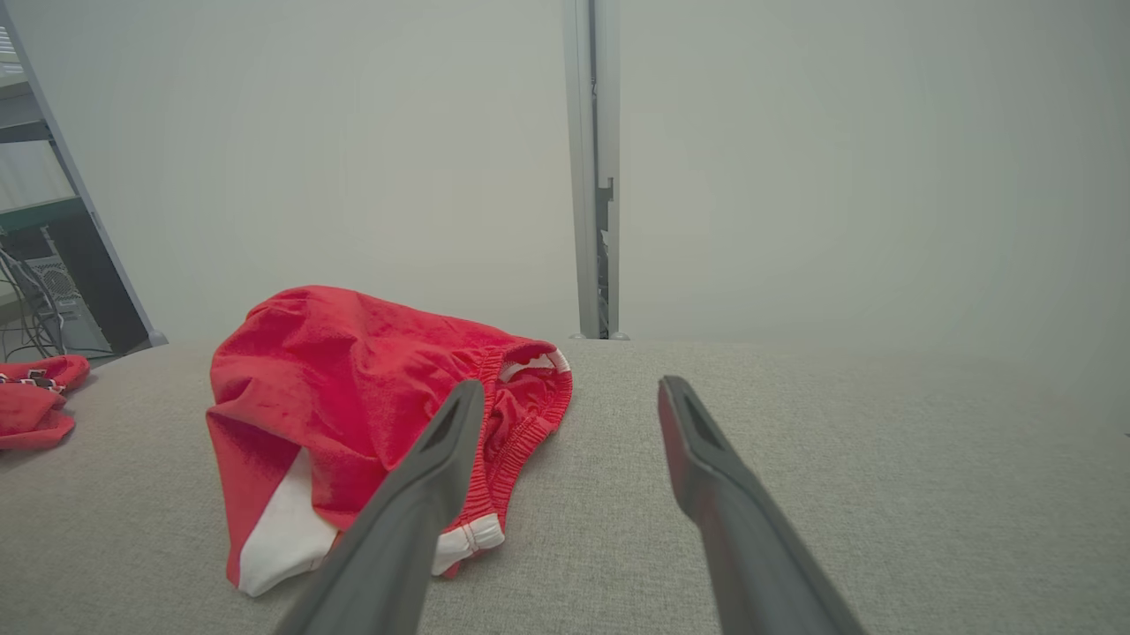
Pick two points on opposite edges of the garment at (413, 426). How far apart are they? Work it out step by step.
True span ≈ 20.4 cm
Endpoints: (214, 448), (564, 411)
Span in the image = √((564 − 214)² + (448 − 411)²) = 352 px
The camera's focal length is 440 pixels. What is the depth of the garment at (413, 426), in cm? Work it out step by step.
Depth = focal length × true span / span in the image = 440 × 20.4 / 352 = 25.5 cm
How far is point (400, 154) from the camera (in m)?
0.690
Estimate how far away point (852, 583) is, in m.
0.200
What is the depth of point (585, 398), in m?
0.349
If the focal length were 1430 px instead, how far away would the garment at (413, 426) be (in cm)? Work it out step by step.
Depth = focal length × true span / span in the image = 1430 × 20.4 / 352 = 82.9 cm
